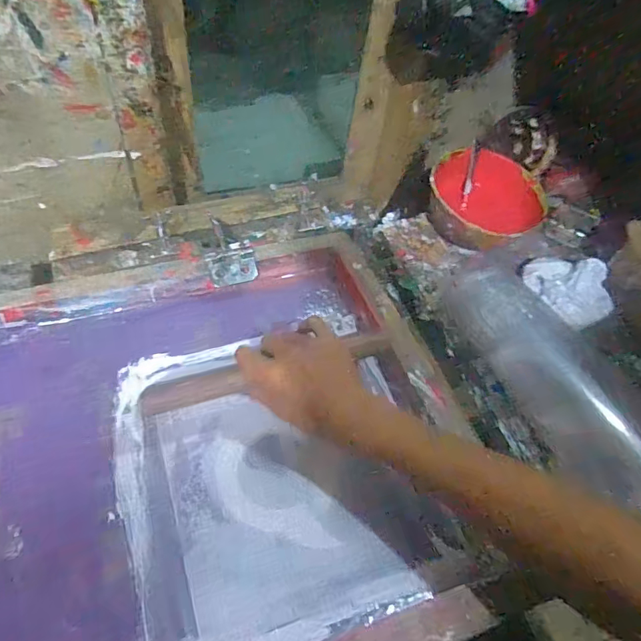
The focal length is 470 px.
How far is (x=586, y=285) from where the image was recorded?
634mm

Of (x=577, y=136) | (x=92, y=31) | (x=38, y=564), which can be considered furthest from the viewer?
(x=577, y=136)

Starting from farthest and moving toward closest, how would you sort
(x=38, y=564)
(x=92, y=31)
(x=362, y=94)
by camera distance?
(x=362, y=94), (x=92, y=31), (x=38, y=564)

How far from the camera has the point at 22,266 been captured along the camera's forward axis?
601mm

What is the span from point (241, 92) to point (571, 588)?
840 millimetres

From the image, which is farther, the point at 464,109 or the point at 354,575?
the point at 464,109

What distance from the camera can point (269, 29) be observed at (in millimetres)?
761

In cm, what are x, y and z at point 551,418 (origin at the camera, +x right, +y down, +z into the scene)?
(25.2, 10.5, 53.7)

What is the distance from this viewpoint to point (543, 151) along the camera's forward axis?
745 mm

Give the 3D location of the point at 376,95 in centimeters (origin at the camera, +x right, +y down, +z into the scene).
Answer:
(9.4, -38.0, 76.8)

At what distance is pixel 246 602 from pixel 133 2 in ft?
1.99

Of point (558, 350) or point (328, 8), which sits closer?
point (558, 350)

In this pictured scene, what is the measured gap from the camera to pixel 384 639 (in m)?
0.37

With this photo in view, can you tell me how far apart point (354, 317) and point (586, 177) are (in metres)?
0.43

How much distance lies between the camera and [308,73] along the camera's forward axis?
0.79 m

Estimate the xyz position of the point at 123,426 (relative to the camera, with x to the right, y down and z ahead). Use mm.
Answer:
(-205, 109, 489)

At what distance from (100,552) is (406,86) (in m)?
0.74

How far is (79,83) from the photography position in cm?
52.4

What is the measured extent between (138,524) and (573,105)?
0.77m

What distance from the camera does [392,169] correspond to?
2.774 ft

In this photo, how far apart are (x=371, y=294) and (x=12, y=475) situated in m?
0.42

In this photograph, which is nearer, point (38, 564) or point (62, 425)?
point (38, 564)

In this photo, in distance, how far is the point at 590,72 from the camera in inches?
25.13
